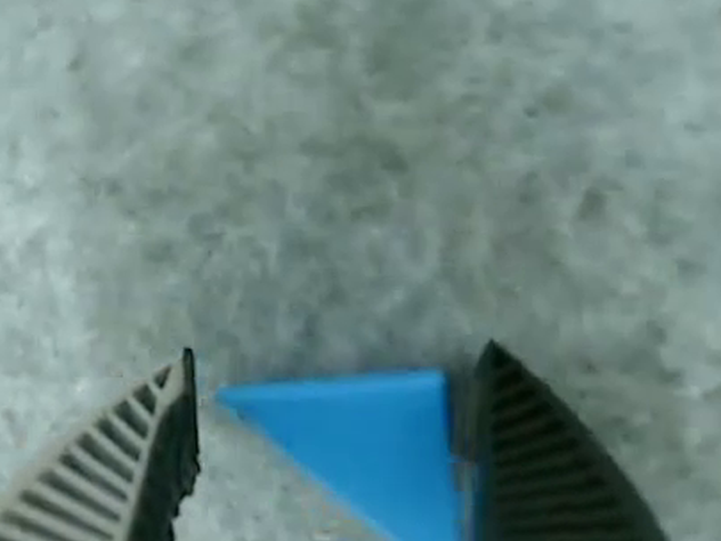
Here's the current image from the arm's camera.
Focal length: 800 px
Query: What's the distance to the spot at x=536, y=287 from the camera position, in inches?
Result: 4.8 inches
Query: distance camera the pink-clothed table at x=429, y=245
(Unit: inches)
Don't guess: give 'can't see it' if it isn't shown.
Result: can't see it
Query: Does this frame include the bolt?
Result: nope
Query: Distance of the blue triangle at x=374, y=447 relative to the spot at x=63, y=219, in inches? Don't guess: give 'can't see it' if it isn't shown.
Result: 2.4 inches
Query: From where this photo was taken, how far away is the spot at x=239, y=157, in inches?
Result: 4.8 inches
